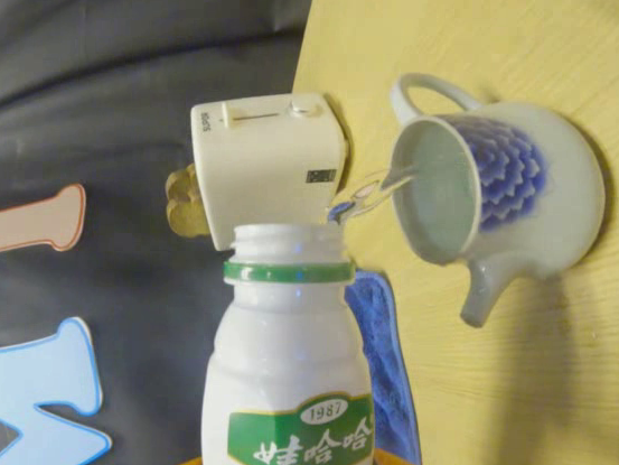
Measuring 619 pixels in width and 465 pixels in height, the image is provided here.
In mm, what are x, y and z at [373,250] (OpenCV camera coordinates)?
(73, 22, 401)

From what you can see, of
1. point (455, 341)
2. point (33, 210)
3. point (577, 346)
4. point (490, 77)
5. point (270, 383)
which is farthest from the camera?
point (33, 210)

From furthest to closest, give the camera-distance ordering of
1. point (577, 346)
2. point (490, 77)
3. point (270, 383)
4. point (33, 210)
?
point (33, 210)
point (490, 77)
point (577, 346)
point (270, 383)

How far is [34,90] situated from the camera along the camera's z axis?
455 mm

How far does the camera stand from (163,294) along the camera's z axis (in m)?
0.436

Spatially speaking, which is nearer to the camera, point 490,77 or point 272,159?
point 490,77

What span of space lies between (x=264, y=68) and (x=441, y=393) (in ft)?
1.988

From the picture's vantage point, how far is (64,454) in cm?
30.8

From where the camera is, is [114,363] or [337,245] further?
[114,363]

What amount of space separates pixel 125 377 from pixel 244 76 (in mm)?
570

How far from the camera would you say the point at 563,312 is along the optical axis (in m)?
0.157

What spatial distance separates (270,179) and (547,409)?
296 millimetres

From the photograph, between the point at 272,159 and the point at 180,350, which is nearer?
the point at 272,159

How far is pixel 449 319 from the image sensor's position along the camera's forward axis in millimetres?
271

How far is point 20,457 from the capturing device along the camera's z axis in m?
0.286

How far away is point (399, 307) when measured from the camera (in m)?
0.342

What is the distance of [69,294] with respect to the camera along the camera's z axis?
412 mm

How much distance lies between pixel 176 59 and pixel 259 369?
61.8 centimetres

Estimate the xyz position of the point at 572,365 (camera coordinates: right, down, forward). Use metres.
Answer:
(0.152, 0.073, 0.146)

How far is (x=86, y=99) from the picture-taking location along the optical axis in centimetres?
50.2

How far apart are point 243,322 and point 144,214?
45.2 cm

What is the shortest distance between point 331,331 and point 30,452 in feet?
1.816

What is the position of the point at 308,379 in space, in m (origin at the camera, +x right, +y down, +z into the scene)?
(0.000, 0.041, 0.081)
